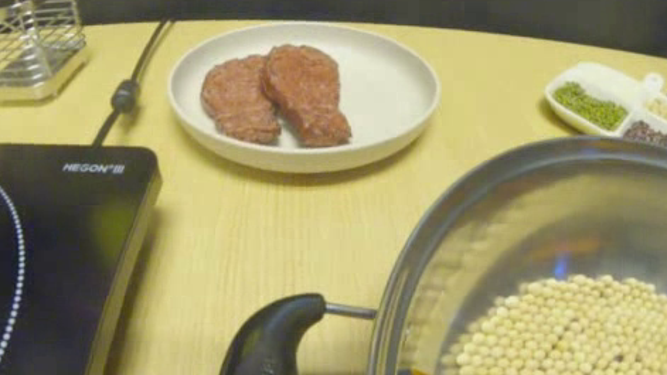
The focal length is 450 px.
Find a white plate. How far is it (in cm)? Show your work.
Position in the image: (388, 82)
Edges: (170, 97), (438, 97)
Size in pixels = 438 - 170 = 268 px
Real size ~ 21.5 cm
Depth = focal length * real size / size in pixels = 450 * 21.5 / 268 = 36.1 cm
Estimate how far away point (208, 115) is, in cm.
34.3
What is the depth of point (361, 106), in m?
0.370
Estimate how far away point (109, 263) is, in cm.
17.3
